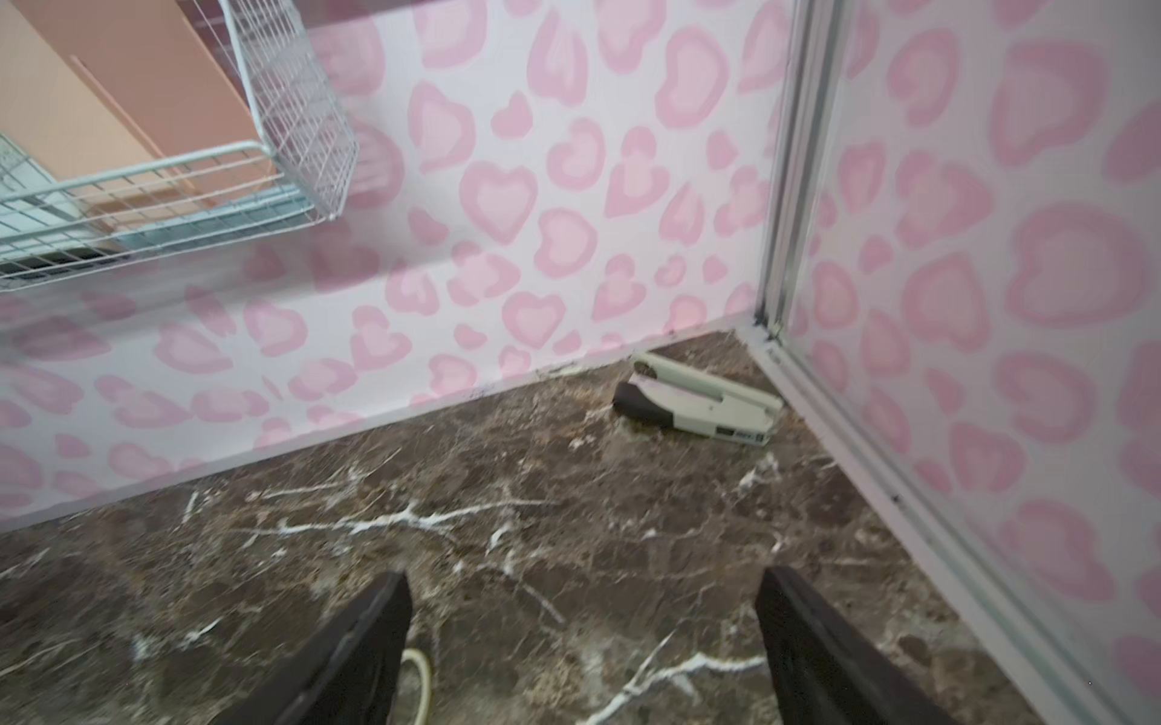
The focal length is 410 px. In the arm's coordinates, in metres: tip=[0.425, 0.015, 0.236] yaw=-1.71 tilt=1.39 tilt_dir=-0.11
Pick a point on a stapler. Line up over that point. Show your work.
Stapler: at (697, 407)
Going straight down, the gripper lands: below the picture
Gap right in the picture ~ 0.082 m
Gap up in the picture ~ 0.235 m
Picture right, in the arm's axes = (cos(yaw), sin(yaw)) = (cos(-1.71), sin(-1.71)) = (-0.139, -0.990)
Picture up, in the arm's axes = (-sin(yaw), cos(yaw)) = (0.990, -0.139)
Move = gap right * picture right + gap up * picture up = 0.082 * (-0.139, -0.990) + 0.235 * (0.990, -0.139) = (0.221, -0.114) m
Target = tip + move = (0.425, 0.015) + (0.221, -0.114) = (0.646, -0.099) m
Distance to move = sqrt(0.221**2 + (-0.114)**2) = 0.249 m
Lined up to begin with (within 0.02 m)? 0.249 >= 0.02, so no
